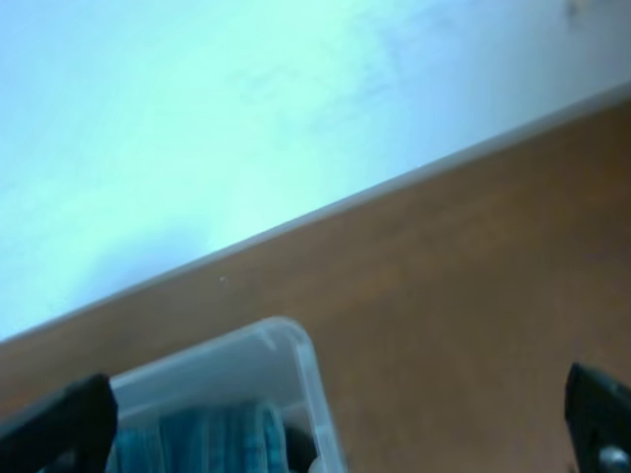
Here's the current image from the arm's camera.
(1) the depth at the surface at <264, 177>?
[1] 50.8 centimetres
[2] 36.0 centimetres
Solution: 1
(2) Which one is closer up, the surface at <469, 200> or the surface at <147, 413>?
[1] the surface at <147, 413>
[2] the surface at <469, 200>
Solution: 1
(3) the surface at <35, 43> vs the surface at <428, 267>, which is further away
[1] the surface at <428, 267>
[2] the surface at <35, 43>
Solution: 1
